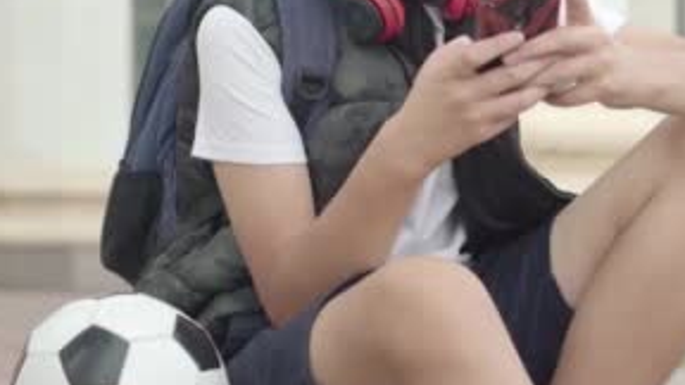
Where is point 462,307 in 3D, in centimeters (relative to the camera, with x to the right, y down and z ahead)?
(16, 16, 280)

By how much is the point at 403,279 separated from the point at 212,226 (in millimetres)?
518

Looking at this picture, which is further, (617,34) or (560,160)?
(560,160)

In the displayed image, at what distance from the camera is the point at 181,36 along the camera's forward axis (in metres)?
3.27

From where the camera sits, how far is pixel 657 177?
316 cm

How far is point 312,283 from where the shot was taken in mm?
3066

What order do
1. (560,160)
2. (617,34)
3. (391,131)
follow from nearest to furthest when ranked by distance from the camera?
(391,131) < (617,34) < (560,160)

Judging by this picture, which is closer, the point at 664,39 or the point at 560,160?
the point at 664,39

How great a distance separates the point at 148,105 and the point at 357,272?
0.48 meters

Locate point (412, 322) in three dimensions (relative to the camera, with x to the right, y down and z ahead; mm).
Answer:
(95, 175, 2825)

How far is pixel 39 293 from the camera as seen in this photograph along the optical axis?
1000cm

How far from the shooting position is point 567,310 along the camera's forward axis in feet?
10.6

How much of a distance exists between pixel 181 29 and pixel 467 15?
448 mm

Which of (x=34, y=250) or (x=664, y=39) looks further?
(x=34, y=250)

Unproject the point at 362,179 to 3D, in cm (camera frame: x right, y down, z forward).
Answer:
(3, -2, 291)

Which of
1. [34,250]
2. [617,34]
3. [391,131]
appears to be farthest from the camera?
[34,250]

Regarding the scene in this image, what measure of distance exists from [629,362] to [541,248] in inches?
9.9

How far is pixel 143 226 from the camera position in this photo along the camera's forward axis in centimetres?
330

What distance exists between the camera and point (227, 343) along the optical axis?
3.27 m

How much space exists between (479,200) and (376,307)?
512 millimetres

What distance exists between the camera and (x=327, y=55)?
3144mm

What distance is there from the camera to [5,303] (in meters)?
9.13

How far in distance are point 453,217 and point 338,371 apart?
0.50m
